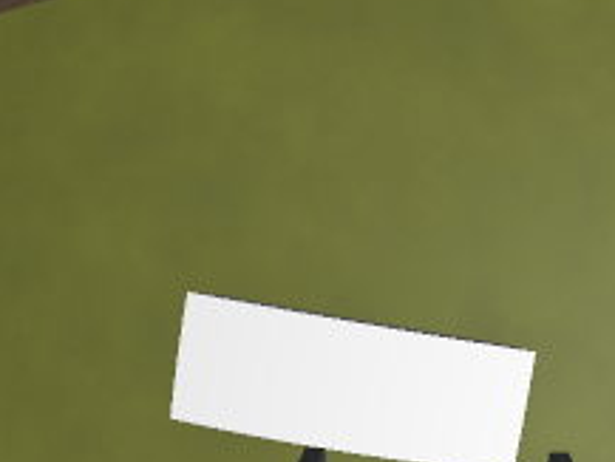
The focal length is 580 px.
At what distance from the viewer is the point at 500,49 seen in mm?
256

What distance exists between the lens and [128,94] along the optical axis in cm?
27.0

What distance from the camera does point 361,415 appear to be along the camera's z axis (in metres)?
0.206

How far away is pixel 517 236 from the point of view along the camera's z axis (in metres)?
0.245

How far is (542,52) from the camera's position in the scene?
0.835ft

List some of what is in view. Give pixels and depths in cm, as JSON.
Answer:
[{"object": "block", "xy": [350, 384], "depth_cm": 20.8}]

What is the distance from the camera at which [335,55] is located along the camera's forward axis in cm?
26.3
